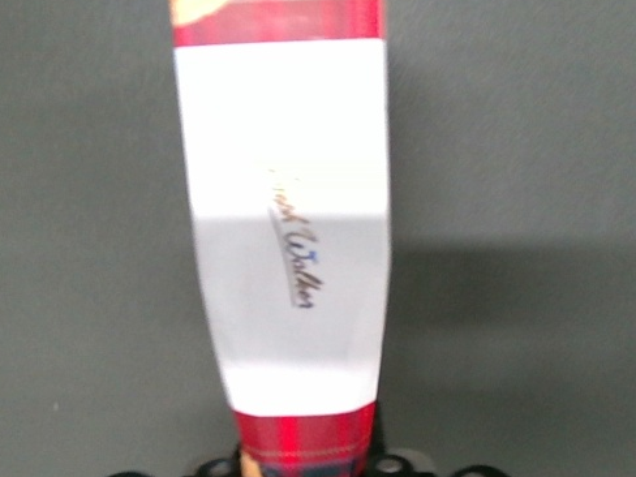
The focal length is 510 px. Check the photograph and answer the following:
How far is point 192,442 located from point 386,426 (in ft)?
0.26

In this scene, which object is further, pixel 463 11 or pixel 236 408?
pixel 463 11

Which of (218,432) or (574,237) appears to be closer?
(574,237)

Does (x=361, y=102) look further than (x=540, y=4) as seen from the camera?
No

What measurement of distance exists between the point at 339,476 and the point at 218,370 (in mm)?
101

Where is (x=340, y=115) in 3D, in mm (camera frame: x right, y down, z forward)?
(4, -21, 89)

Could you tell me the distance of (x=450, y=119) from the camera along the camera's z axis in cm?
17.4

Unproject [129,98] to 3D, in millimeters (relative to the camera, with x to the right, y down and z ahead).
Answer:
(-66, -50, 185)

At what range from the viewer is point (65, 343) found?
204 mm

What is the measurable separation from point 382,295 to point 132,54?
136 millimetres

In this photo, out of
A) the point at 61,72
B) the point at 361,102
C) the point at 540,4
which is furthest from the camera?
the point at 61,72

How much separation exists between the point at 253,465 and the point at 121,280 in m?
0.11

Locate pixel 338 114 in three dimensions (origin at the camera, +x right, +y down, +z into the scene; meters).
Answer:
(0.004, -0.022, 0.089)

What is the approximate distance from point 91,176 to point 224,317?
0.12 m

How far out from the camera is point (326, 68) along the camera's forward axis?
8.7 cm

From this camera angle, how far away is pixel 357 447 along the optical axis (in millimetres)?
107

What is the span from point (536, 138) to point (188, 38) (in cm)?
12.8

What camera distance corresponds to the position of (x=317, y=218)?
94mm

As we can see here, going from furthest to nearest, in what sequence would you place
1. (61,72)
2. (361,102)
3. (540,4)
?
(61,72) → (540,4) → (361,102)

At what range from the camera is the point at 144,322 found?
0.654 feet

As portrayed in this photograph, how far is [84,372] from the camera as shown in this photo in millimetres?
206

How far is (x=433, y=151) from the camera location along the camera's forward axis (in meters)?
0.18

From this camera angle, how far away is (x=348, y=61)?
0.09 metres
